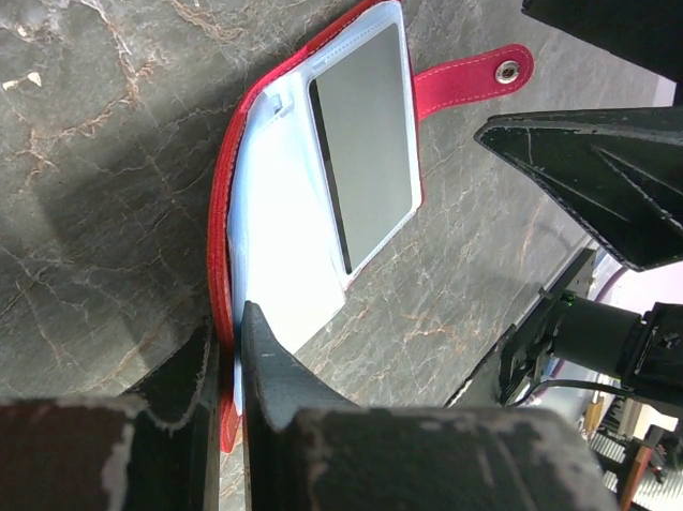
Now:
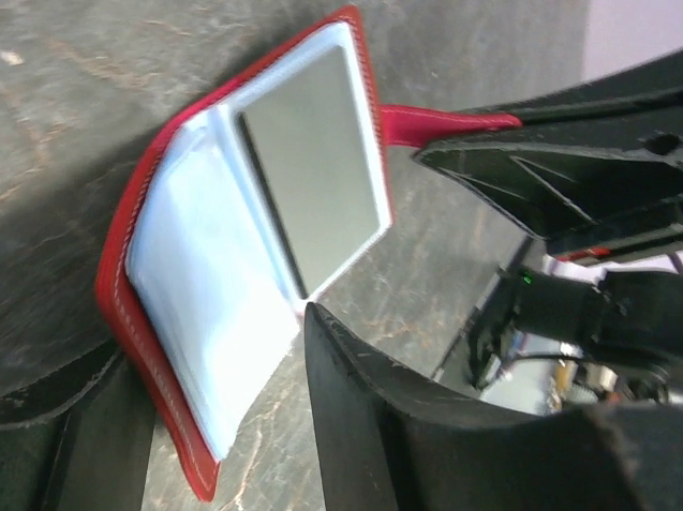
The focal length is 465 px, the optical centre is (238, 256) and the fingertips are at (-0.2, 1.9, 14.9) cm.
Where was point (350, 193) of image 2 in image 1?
[391, 167]
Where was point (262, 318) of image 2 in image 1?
[313, 281]
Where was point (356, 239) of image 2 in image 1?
[394, 215]
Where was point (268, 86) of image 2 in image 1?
[336, 56]
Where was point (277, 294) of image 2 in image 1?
[326, 263]
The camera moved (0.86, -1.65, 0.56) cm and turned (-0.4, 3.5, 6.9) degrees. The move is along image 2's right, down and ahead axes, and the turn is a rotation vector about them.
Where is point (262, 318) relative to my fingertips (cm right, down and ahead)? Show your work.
Same point in image 1: (313, 281)
Lens distortion: small
Corrected for the turn = (313, 281) rotated by (0.4, -3.5, -6.9) degrees = (286, 270)
Parallax in y = 270 - 318 = -48 px
Pixels from centre = 270 - 256 = 14 px
Depth = (focal length × move down - pixels from centre × move ahead) / parallax = (465 × (-1.65) - 14 × 0.56) / (-48) = (-767.25 - 7.84) / (-48) = -775.09 / (-48) = 16.1 cm
Right of the camera = (x - centre x) × depth / focal length = (262 - 238) × 16.1 / 465 = 0.8 cm
Down from the camera = (y - centre y) × depth / focal length = (318 - 256) × 16.1 / 465 = 2.1 cm
From the fingertips = (right, down, depth) - fingertips = (0.8, 2.1, 16.1) - (-0.2, 1.9, 14.9) = (1.0, 0.2, 1.2) cm
Would the fingertips close on that exact spot? maybe
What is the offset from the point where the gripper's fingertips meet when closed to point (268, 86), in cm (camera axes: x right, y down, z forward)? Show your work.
Same point in image 1: (336, 56)
Lens distortion: small
Corrected for the turn = (336, 56) rotated by (0.4, -3.5, -6.9) degrees = (282, 45)
Parallax in y = 45 - 86 = -41 px
Pixels from centre = 45 - 256 = -211 px
Depth = (focal length × move down - pixels from centre × move ahead) / parallax = (465 × (-1.65) - (-211) × 0.56) / (-41) = (-767.25 - (-118.16)) / (-41) = -649.09 / (-41) = 15.8 cm
Right of the camera = (x - centre x) × depth / focal length = (268 - 238) × 15.8 / 465 = 1.0 cm
Down from the camera = (y - centre y) × depth / focal length = (86 - 256) × 15.8 / 465 = -5.8 cm
From the fingertips = (right, down, depth) - fingertips = (1.0, -5.8, 15.8) - (-0.2, 1.9, 14.9) = (1.2, -7.7, 0.9) cm
Would the fingertips close on that exact spot? no
